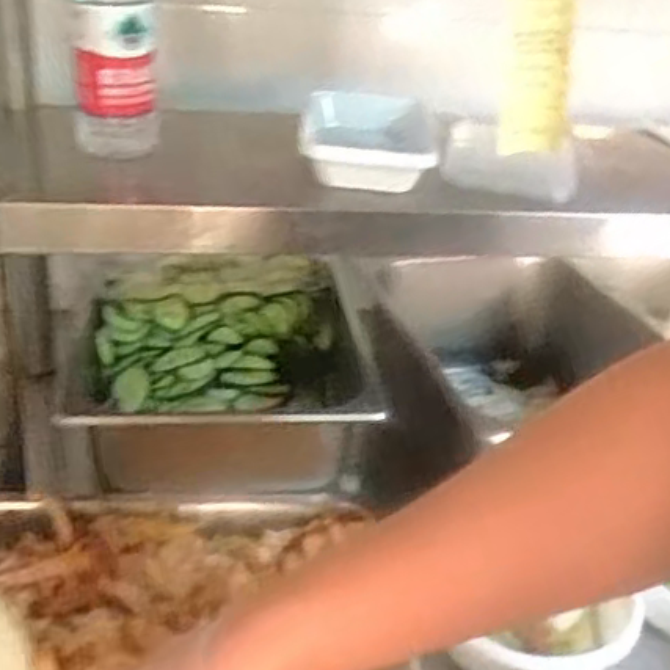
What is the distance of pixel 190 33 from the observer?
37.74 inches

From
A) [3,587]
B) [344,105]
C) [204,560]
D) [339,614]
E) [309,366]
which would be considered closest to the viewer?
[339,614]

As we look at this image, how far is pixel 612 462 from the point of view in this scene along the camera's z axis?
1.298ft

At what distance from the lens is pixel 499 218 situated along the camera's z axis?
73.6cm

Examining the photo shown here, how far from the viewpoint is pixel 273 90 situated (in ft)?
3.438

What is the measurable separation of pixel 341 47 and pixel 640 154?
363 millimetres

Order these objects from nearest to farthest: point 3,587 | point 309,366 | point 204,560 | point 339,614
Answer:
point 339,614
point 3,587
point 204,560
point 309,366

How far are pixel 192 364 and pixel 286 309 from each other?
123mm

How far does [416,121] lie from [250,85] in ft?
0.918

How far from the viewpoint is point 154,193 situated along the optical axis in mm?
712

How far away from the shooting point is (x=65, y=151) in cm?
82.6

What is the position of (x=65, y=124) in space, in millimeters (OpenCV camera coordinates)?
(-249, -194, 829)

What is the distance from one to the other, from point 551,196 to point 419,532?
429mm

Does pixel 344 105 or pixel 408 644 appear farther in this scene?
pixel 344 105

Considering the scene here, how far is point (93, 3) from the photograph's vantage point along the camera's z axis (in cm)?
67.7

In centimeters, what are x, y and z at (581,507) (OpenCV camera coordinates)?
(10.9, 7.6, 39.7)

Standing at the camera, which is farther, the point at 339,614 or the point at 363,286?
the point at 363,286

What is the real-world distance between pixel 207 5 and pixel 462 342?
0.464 meters

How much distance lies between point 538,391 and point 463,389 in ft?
0.285

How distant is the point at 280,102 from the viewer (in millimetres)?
1063

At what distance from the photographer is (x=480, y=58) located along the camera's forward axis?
1.050 m

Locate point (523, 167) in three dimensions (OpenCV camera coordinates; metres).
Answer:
(0.166, -0.148, 0.783)
